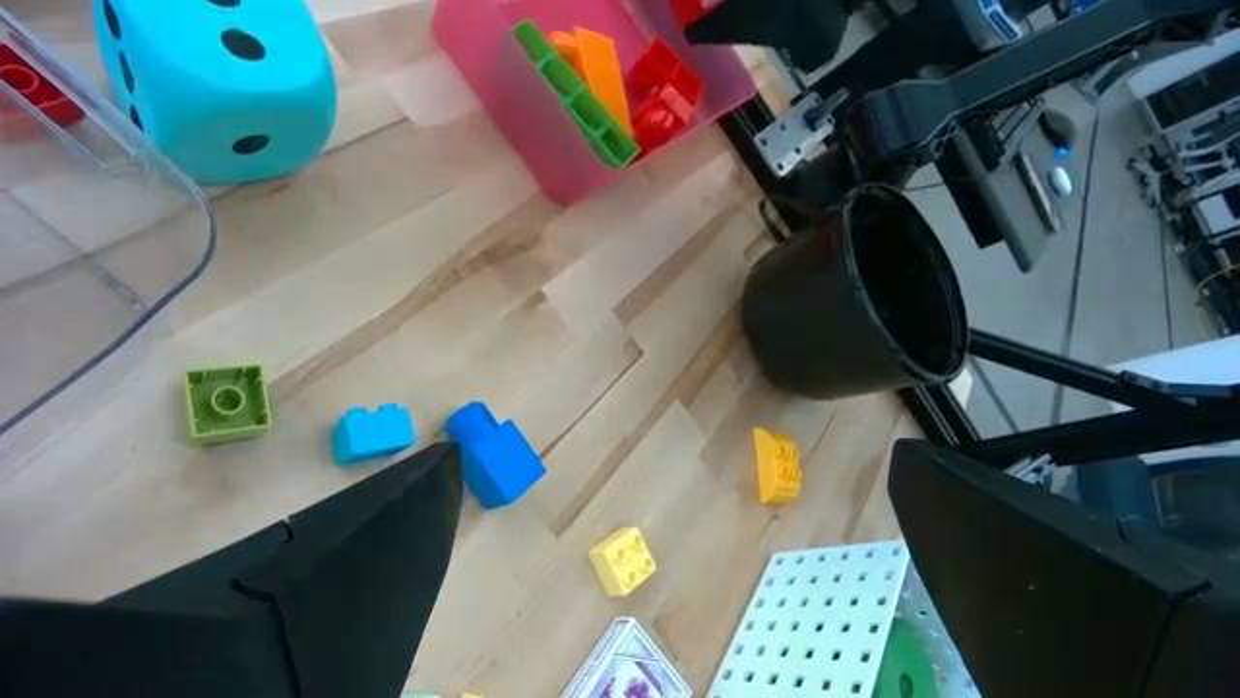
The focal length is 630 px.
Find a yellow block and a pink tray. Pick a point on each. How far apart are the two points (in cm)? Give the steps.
Yellow block: pixel (777, 454), depth ≈ 52.1 cm
Pink tray: pixel (717, 61), depth ≈ 60.3 cm
Gap across the image ≈ 36.8 cm
Depth gap = 60.3 − 52.1 = 8.2 cm
Distance = √(gap across the image² + depth gap²) = √(36.8² + 8.2²) = 37.7 cm
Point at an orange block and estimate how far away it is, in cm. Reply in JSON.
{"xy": [595, 47], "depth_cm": 51.0}
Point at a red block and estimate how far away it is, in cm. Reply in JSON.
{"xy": [45, 94], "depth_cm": 28.1}
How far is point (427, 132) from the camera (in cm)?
42.5
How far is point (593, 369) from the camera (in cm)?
45.1
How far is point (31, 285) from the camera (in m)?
0.272
